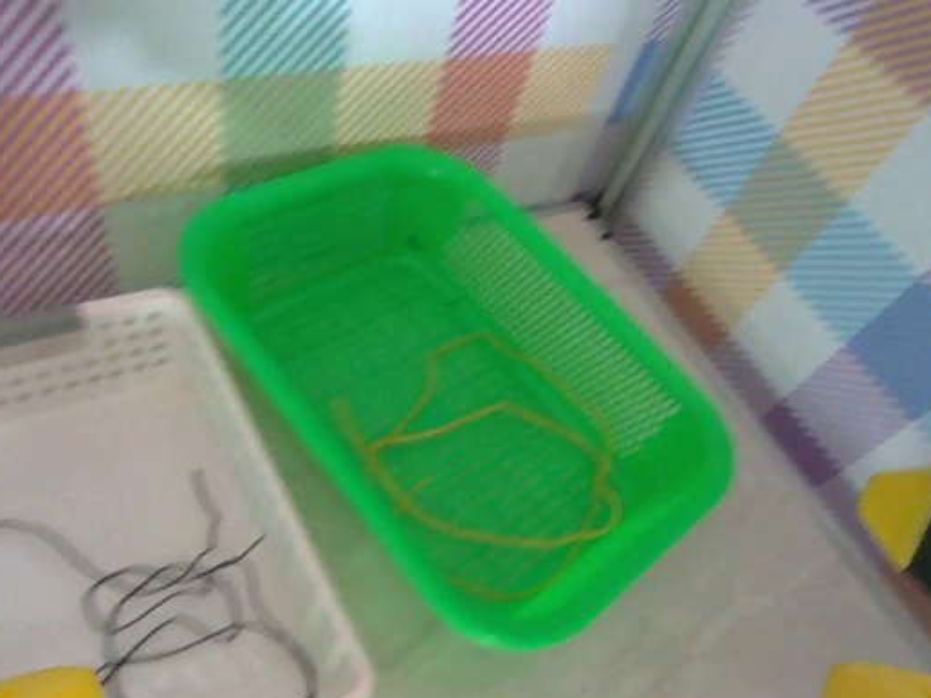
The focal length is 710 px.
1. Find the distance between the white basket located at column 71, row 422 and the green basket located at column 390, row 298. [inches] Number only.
10.5
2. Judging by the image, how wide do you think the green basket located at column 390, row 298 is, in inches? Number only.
14.7
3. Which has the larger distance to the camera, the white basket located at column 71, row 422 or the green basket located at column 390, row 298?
green basket
